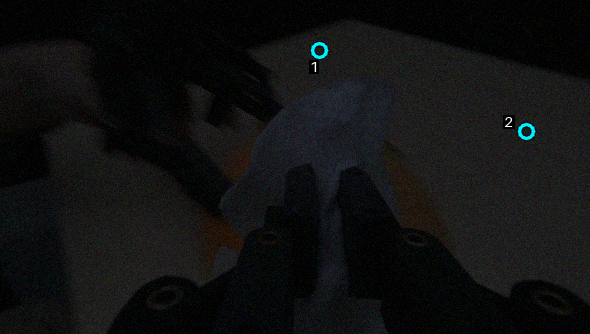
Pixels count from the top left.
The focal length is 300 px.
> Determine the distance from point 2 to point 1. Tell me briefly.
Just about 34.7 centimeters.
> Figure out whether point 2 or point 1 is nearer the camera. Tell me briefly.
I'd say point 2.
